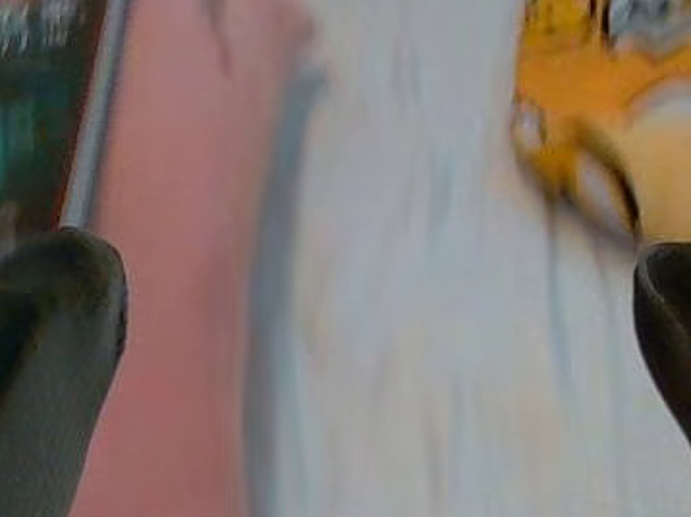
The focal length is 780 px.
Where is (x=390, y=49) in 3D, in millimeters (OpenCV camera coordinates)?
(31, -143, 529)

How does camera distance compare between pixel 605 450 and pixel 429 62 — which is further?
pixel 429 62

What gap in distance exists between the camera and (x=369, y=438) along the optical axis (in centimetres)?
30.1

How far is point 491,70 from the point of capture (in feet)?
1.625

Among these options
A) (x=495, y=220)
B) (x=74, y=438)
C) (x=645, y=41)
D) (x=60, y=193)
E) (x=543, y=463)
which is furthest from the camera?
(x=645, y=41)

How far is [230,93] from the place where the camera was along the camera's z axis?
349 mm

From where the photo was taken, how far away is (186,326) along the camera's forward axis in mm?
255

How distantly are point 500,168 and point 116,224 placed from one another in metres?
0.236

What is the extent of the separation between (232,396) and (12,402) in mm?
205

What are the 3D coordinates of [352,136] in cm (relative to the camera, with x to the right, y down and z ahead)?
(0.4, -7.1, 45.1)

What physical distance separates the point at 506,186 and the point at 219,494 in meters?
0.231

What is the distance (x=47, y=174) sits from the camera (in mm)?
226

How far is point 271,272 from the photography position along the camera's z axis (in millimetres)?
369

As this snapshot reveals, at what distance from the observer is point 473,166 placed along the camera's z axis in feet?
1.381

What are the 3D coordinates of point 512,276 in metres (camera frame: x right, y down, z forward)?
(0.075, 0.008, 0.357)

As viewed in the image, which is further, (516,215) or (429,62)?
(429,62)

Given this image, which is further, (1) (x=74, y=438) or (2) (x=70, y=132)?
(2) (x=70, y=132)

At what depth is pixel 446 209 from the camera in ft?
1.295

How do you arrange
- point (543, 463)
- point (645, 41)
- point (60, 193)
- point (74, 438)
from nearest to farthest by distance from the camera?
point (74, 438) → point (60, 193) → point (543, 463) → point (645, 41)

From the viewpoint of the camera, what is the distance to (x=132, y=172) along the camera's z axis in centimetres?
25.8

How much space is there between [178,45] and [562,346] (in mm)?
202

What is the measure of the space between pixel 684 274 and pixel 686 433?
0.066 ft

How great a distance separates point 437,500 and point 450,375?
55 mm
